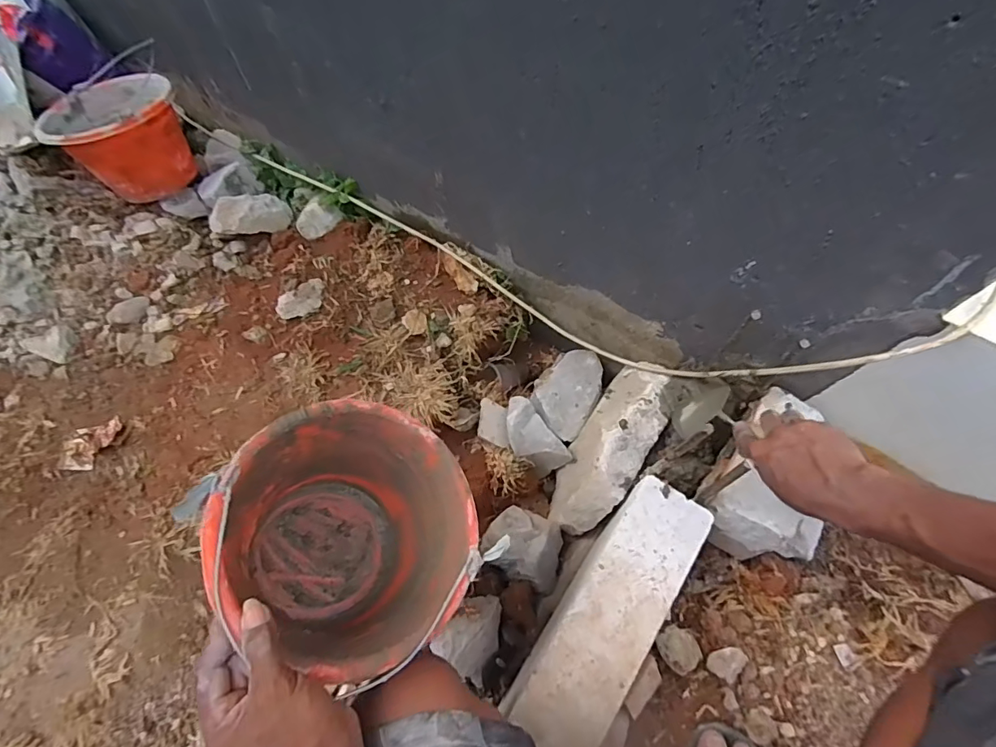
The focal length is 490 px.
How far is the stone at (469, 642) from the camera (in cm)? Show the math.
Opposite edges: (498, 598), (447, 662)
Physical size ≈ 11.9 cm
Size in pixels = √((498 - 447)² + (662 - 598)²) = 82 px
Depth = focal length · physical size / size in pixels = 490 · 11.9 / 82 = 71.1 cm
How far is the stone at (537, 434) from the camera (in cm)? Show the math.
Opposite edges: (509, 399), (562, 467)
Physical size ≈ 14.7 cm
Size in pixels = √((562 - 509)² + (467 - 399)²) = 86 px
Depth = focal length · physical size / size in pixels = 490 · 14.7 / 86 = 83.8 cm
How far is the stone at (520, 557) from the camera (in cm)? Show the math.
Opposite edges: (481, 537), (556, 575)
Physical size ≈ 13.6 cm
Size in pixels = √((556 - 481)² + (575 - 537)²) = 84 px
Depth = focal length · physical size / size in pixels = 490 · 13.6 / 84 = 79.3 cm
